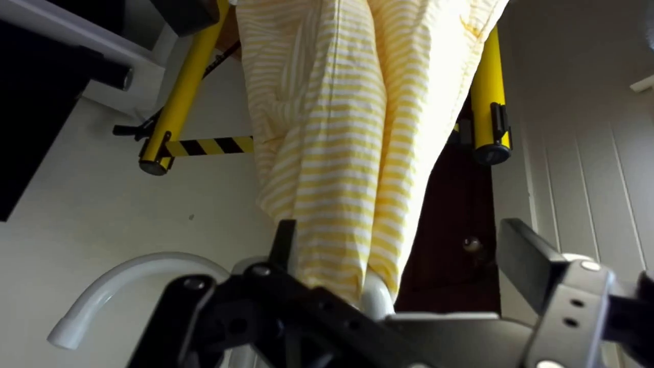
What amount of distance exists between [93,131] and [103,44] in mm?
445

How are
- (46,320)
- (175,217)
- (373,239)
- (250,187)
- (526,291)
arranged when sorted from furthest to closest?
(250,187)
(175,217)
(46,320)
(373,239)
(526,291)

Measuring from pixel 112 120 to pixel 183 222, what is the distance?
0.50 metres

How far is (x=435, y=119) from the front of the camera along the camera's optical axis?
10.77 inches

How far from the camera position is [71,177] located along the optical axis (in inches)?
54.94

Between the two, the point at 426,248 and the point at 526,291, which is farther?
the point at 426,248

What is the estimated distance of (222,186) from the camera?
5.639ft

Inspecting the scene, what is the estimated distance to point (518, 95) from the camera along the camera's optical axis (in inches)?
51.17

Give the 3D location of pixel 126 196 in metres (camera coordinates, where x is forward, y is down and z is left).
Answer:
(1.484, 0.039, 0.802)

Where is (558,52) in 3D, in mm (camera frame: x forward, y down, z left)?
(1222, -435, -743)

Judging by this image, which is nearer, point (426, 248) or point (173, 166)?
point (426, 248)

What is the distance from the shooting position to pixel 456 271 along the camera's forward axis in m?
1.25

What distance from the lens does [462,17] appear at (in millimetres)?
358

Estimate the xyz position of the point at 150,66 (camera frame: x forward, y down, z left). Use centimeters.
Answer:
(123.5, -39.5, 58.9)

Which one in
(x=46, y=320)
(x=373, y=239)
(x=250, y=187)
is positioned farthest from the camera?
(x=250, y=187)

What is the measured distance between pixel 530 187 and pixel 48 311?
5.249 feet

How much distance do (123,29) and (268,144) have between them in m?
1.52

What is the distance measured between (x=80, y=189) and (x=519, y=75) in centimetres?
165.0

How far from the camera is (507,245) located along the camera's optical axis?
15.3 centimetres

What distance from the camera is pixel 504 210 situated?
3.852 ft

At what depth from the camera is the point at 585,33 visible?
1165 millimetres

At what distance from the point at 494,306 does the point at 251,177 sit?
1.19m

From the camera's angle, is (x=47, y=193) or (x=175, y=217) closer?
(x=47, y=193)
